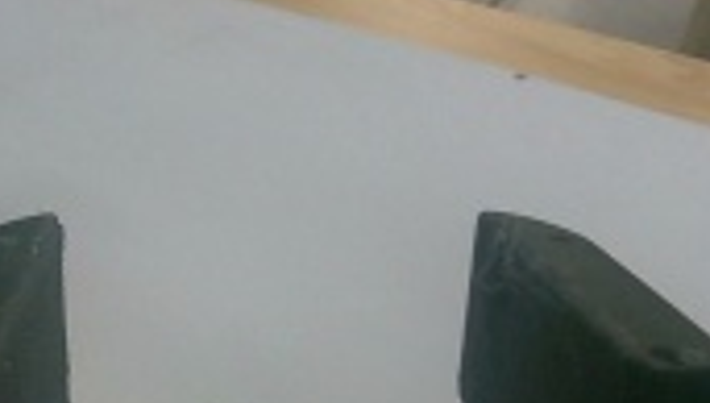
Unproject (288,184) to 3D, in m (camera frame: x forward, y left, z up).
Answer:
(0.366, 0.028, 0.006)

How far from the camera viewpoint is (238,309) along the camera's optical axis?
306 mm

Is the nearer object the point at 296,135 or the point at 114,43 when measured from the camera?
the point at 296,135

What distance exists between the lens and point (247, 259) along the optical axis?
0.328 m

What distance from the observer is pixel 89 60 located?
0.436m

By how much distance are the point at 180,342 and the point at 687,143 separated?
9.38 inches

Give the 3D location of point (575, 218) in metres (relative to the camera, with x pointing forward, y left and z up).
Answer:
(0.363, -0.082, -0.007)

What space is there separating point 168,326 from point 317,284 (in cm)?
5.6

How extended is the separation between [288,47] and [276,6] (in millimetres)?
88

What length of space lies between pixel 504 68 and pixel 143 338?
0.271 meters

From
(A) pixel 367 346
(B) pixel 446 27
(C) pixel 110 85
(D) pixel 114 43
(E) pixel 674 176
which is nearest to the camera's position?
(A) pixel 367 346

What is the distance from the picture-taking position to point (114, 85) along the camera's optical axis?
41.9cm

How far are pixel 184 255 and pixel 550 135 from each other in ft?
0.562

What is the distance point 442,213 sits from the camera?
0.358 metres

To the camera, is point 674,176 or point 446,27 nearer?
point 674,176

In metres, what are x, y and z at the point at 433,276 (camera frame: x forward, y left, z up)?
(0.328, -0.027, -0.027)

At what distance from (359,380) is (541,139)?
0.536 ft

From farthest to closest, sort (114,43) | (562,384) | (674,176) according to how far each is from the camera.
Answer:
(114,43) > (674,176) > (562,384)

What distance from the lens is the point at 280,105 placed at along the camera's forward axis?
1.354ft

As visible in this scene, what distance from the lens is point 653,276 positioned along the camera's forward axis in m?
0.338

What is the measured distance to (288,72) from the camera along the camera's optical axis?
43.8 centimetres

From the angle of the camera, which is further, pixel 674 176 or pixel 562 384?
pixel 674 176

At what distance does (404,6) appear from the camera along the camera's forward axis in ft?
1.785
